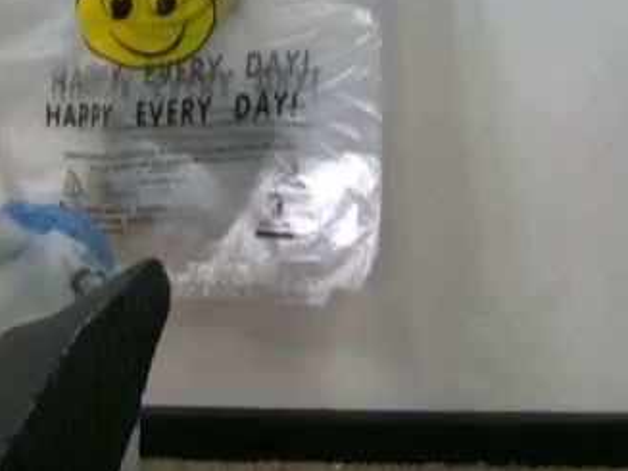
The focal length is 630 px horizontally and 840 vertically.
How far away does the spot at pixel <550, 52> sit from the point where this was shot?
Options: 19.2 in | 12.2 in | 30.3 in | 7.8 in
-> 19.2 in
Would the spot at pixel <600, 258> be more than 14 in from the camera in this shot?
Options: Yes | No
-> Yes
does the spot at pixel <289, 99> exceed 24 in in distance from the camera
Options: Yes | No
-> No
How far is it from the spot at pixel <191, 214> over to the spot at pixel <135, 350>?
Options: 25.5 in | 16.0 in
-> 16.0 in
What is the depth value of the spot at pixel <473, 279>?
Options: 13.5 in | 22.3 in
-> 22.3 in
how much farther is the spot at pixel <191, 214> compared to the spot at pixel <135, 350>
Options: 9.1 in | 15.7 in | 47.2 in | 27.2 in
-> 15.7 in
